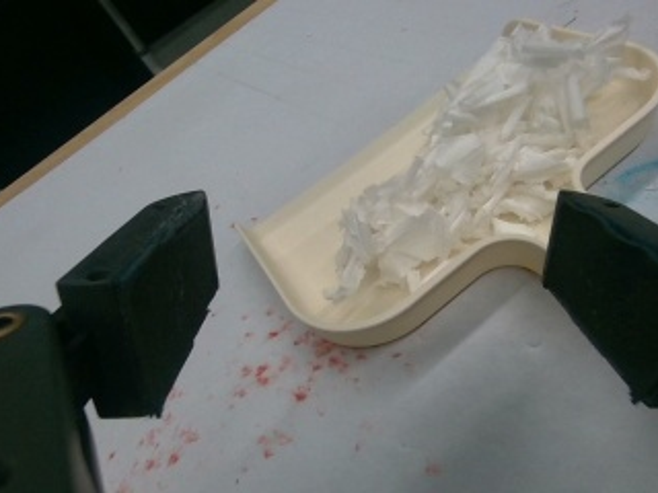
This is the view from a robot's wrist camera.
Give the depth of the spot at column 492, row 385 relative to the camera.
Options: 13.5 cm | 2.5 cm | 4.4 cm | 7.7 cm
13.5 cm
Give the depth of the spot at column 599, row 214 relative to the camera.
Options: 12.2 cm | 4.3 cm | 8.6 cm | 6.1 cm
8.6 cm
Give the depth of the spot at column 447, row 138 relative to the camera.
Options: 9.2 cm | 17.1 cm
17.1 cm
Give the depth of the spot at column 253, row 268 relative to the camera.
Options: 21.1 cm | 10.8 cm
21.1 cm
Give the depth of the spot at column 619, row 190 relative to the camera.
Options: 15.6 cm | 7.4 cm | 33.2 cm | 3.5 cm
15.6 cm
